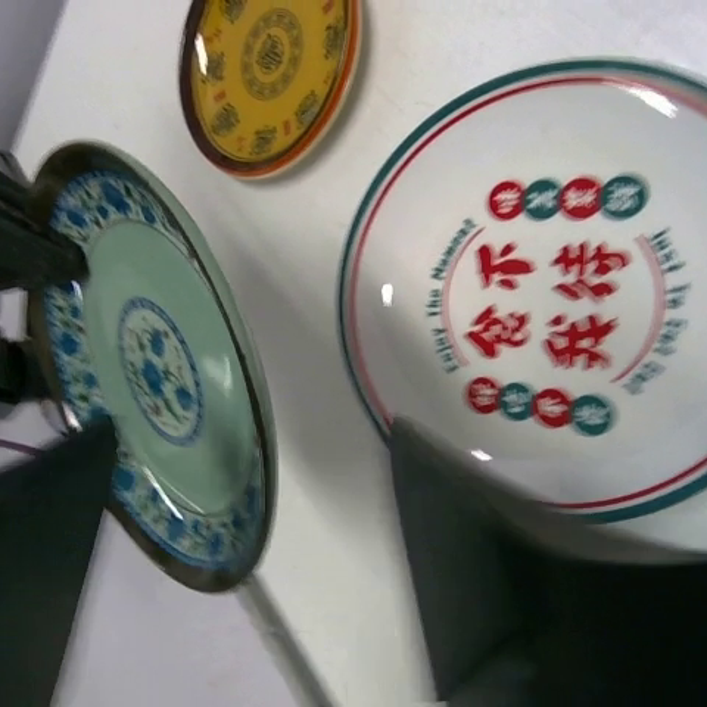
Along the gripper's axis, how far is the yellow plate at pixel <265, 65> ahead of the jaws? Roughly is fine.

0.31 meters

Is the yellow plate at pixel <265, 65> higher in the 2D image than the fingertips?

yes

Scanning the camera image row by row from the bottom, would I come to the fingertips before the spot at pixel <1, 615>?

no

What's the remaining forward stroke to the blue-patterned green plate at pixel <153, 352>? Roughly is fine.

0.05 meters

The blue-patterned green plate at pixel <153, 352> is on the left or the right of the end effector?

left

